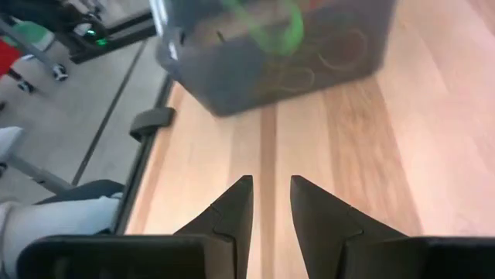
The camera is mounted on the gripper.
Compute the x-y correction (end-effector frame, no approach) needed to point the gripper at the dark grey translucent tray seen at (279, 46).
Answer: 0.01 meters right; 0.06 meters up
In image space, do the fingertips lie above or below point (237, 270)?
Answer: above
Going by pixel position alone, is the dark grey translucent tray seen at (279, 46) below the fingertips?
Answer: no
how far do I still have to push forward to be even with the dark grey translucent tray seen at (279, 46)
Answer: 0.12 meters
